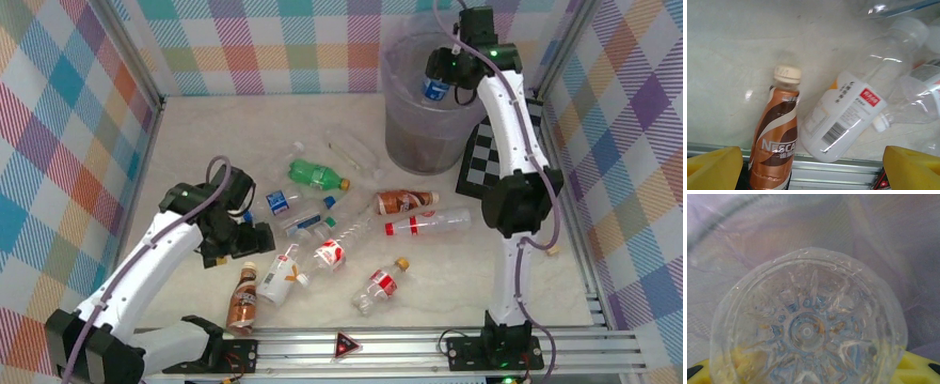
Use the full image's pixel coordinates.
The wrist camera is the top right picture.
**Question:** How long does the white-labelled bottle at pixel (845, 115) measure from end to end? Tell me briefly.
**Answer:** Looks like 219 mm.

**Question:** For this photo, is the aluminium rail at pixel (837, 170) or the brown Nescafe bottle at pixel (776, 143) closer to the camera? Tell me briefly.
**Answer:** The closer one is the brown Nescafe bottle.

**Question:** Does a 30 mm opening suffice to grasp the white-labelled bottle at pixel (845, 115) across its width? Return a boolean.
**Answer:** false

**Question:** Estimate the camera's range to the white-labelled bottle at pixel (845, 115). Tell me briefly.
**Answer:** 166 mm from the camera.

